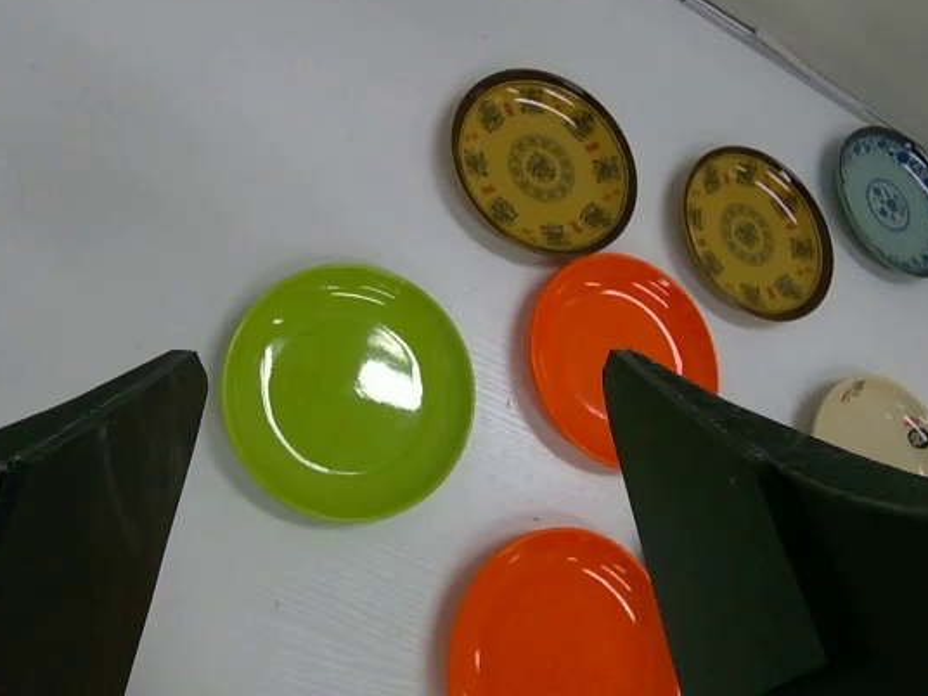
Between the green plate at (347, 376) and the orange plate at (608, 302), the object deeper in the scene is the orange plate.
The green plate at (347, 376) has a width of six inches.
The distance from the camera to the cream plate at (870, 418) is twenty-one inches.
